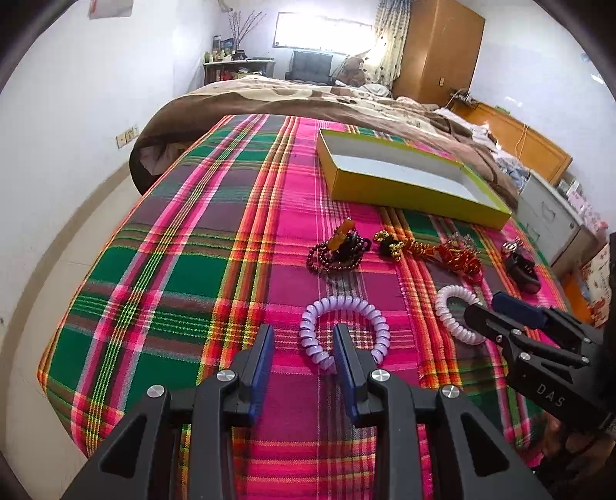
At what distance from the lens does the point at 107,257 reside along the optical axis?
13.9cm

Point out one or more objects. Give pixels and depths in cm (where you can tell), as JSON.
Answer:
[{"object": "purple coil bracelet", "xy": [347, 304]}, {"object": "yellow box", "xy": [404, 192], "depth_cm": 21.9}]

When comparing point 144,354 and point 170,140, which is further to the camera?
point 170,140

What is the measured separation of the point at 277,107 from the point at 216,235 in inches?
29.34

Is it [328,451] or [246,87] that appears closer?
[328,451]

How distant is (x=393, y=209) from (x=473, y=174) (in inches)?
9.46

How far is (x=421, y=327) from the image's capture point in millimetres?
143

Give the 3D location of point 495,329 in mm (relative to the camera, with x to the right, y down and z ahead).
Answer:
(121, 38, 112)

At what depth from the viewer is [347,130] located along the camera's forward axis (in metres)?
0.414

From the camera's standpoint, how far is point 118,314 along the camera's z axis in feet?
0.370

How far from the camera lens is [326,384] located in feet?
0.373

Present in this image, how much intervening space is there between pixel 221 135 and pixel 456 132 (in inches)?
58.51

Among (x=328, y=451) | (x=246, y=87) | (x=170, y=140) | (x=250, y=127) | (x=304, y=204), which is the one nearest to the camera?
(x=328, y=451)

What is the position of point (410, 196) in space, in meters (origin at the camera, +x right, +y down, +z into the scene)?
(0.110, -0.076, 0.222)

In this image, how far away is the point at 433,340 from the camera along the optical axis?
0.137 metres

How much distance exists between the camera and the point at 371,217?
218 mm

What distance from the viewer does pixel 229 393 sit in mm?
71

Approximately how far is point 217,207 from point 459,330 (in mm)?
218
